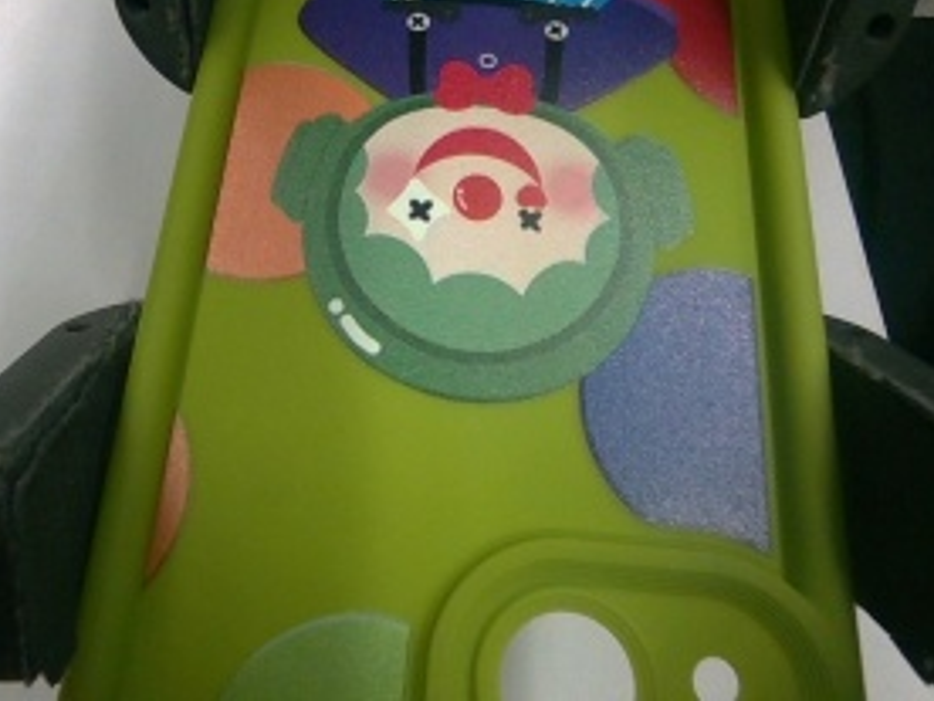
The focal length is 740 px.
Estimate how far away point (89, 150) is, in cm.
18.8
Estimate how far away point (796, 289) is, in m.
0.074
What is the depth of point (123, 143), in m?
0.188
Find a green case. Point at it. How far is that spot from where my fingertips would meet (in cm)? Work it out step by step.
Where the fingertips would meet: at (452, 336), depth: about 11.2 cm
Green case: at (472, 489), depth: about 7.1 cm
Ahead = object depth - fingertip depth = 7.1 - 11.2 = -4.1 cm
Right of the fingertips: about -0.2 cm
Down from the fingertips: about 1.2 cm
Total distance = sqrt(ahead^2 + right^2 + down^2) = sqrt((-4.1)^2 + (-0.2)^2 + 1.2^2) = 4.3 cm
